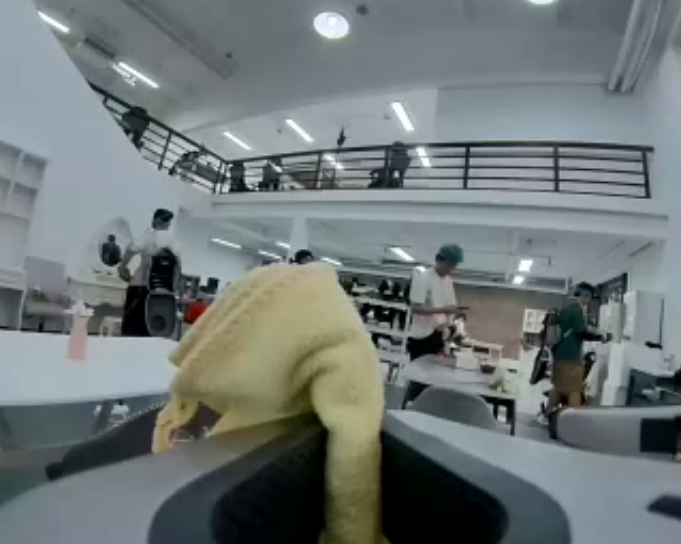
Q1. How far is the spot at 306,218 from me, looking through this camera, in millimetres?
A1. 5673 mm.

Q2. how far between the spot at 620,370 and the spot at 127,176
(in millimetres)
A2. 6854 mm.

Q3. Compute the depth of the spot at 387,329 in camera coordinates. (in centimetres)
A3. 513.4 cm.

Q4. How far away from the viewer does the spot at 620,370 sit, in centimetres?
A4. 325.0 cm.

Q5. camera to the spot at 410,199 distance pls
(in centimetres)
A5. 474.8 cm.

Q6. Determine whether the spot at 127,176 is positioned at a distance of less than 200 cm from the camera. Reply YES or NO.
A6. NO.

